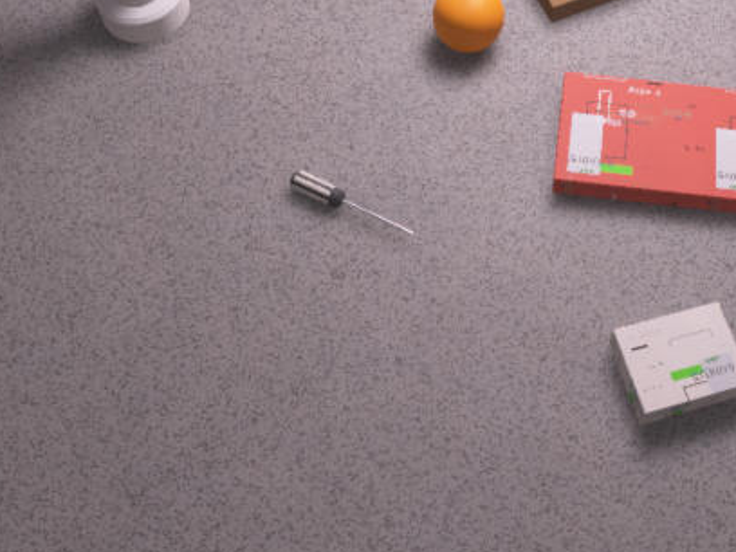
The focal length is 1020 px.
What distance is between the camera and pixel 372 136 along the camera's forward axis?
93.8cm

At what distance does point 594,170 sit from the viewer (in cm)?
87.5

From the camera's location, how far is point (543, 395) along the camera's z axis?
0.81 m

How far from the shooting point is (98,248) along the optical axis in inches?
35.85

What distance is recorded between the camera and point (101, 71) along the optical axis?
1.00m

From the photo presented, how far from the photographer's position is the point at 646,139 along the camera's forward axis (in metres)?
0.88

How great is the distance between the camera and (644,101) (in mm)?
902

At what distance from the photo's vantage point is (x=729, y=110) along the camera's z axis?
0.89 metres

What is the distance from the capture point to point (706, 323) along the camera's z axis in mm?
800
